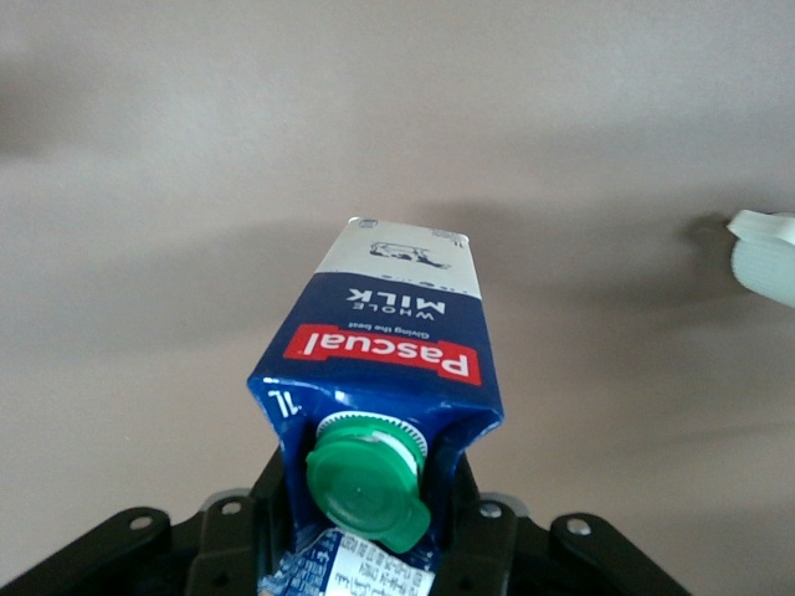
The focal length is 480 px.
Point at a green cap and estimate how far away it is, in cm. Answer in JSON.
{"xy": [365, 462], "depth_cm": 11.7}
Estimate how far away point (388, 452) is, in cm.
11.7
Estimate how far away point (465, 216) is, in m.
0.440
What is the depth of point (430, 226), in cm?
44.2
